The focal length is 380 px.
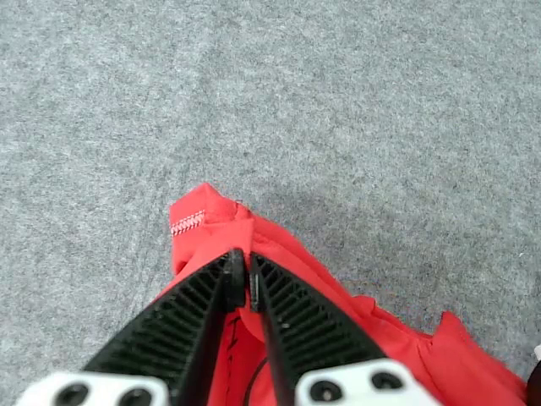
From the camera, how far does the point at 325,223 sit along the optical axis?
0.269 m

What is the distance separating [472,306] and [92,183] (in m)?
0.272

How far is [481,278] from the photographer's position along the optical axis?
0.863 feet

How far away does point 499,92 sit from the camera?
303 mm

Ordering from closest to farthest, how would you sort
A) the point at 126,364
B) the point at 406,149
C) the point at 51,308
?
the point at 126,364 < the point at 51,308 < the point at 406,149

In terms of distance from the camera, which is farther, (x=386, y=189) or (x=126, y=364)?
(x=386, y=189)

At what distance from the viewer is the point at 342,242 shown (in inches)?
10.46

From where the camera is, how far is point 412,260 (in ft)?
0.868

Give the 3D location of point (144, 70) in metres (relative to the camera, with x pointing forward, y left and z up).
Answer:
(0.292, 0.089, 0.097)

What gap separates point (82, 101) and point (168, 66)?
0.068 metres

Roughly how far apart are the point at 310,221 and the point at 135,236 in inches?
4.74

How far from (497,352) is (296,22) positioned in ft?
0.915

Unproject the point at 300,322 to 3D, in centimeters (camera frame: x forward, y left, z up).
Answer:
(9.3, -1.0, -3.0)

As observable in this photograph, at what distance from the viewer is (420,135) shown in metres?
0.290

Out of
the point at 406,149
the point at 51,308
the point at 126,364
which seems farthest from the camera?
the point at 406,149

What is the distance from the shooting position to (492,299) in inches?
10.23

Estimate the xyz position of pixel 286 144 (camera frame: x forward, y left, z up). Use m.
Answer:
(0.283, -0.019, 0.040)

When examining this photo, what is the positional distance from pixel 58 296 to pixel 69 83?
15.4cm

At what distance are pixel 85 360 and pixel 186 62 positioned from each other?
0.219m

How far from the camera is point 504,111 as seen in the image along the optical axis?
29.9cm

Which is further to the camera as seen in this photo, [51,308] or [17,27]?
[17,27]

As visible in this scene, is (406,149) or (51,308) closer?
(51,308)

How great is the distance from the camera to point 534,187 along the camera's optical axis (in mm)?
283
